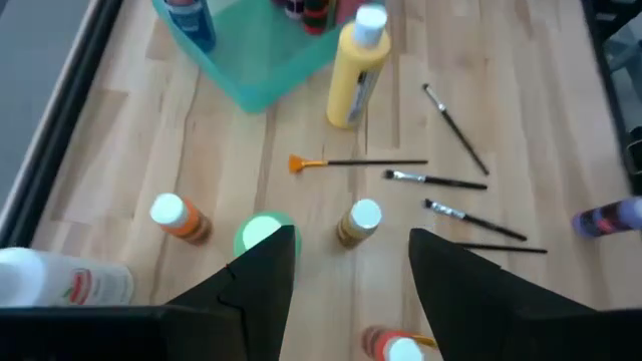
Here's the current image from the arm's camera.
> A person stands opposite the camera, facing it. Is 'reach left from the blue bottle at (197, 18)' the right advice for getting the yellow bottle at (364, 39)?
yes
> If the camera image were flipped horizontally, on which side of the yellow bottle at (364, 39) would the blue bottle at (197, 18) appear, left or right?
right
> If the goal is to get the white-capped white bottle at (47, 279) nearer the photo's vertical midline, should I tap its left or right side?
left
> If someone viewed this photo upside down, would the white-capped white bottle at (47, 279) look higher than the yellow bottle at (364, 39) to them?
yes
